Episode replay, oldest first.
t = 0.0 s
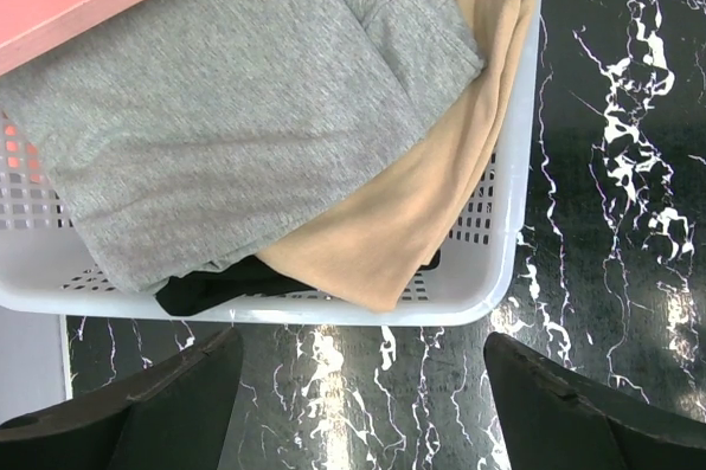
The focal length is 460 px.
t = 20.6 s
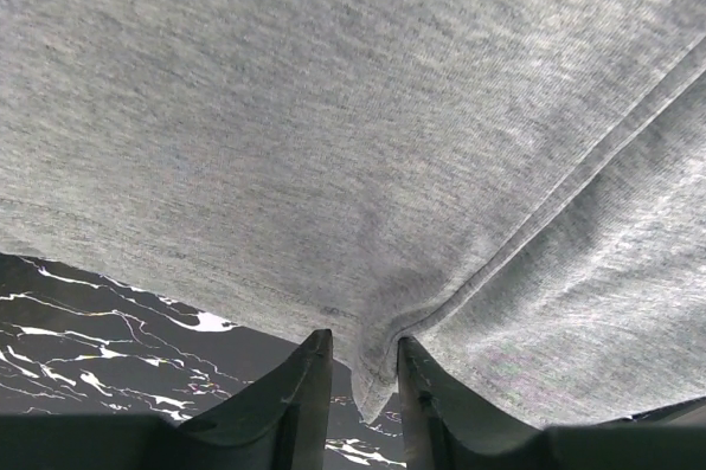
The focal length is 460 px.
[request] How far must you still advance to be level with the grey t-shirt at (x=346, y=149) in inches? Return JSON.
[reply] {"estimate_in": 0.6}
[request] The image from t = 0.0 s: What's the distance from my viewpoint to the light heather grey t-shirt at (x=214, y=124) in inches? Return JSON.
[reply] {"estimate_in": 10.6}
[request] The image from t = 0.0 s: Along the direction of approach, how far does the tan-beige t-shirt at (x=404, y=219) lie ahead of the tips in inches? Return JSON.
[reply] {"estimate_in": 5.1}
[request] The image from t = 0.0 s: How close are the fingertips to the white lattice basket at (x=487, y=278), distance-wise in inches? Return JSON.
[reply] {"estimate_in": 6.4}
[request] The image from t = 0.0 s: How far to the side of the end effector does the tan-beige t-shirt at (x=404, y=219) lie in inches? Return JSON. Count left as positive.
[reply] {"left_in": -0.9}
